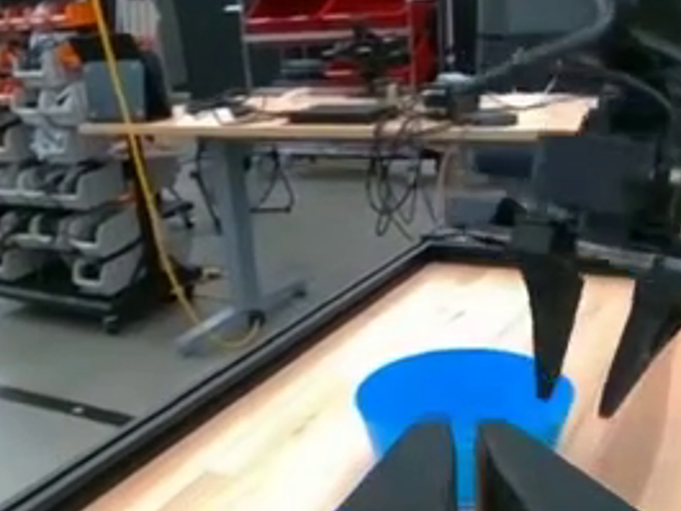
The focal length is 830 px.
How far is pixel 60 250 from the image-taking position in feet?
9.266

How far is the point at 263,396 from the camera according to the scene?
0.569 metres

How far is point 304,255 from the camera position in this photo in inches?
129.37

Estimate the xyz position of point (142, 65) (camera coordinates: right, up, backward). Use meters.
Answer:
(-0.559, 0.537, -2.450)

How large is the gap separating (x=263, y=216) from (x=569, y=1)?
3.570 metres

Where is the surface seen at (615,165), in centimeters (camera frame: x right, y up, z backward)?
(11.7, 3.8, -35.1)

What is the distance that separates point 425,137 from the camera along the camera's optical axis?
2093 millimetres

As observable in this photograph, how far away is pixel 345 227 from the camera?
11.956ft

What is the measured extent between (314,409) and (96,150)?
7.599ft

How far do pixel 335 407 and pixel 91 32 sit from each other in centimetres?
231.1

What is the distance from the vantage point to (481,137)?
80.28 inches

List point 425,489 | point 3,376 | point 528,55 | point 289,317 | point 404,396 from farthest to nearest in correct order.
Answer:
point 289,317
point 3,376
point 404,396
point 528,55
point 425,489

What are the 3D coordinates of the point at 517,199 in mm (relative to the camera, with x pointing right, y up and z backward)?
(91, 29, -426)

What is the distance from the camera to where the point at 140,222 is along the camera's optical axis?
289.4cm

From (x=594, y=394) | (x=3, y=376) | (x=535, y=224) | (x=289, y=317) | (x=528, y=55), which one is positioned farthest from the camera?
(x=289, y=317)

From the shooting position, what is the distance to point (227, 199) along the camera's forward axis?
2.732 m

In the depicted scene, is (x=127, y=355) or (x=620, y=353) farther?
(x=127, y=355)

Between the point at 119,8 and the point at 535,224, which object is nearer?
the point at 535,224

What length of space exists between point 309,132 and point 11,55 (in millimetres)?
1237

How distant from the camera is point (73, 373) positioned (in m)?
2.505

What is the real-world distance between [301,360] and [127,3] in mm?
2274

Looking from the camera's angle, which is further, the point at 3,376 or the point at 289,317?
the point at 289,317

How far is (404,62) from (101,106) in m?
1.009
